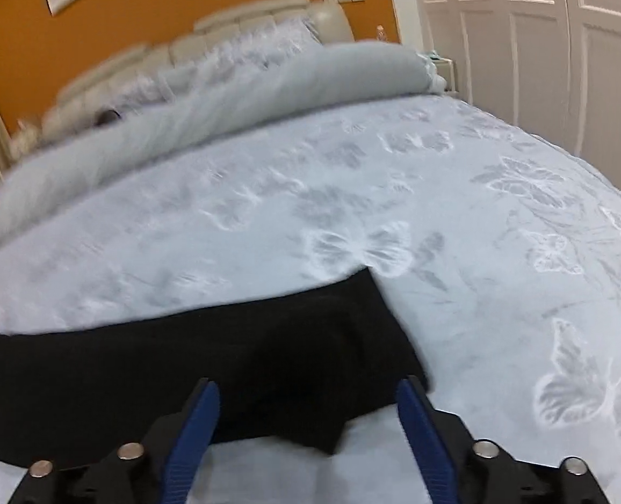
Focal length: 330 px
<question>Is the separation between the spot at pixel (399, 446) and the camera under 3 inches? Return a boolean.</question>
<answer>False</answer>
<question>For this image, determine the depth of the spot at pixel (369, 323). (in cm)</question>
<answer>~24.7 centimeters.</answer>
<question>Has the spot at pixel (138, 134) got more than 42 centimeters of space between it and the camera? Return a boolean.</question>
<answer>True</answer>
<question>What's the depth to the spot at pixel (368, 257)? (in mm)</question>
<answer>~336 millimeters.</answer>
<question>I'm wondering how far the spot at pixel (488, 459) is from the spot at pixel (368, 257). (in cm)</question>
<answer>~27.9 centimeters.</answer>
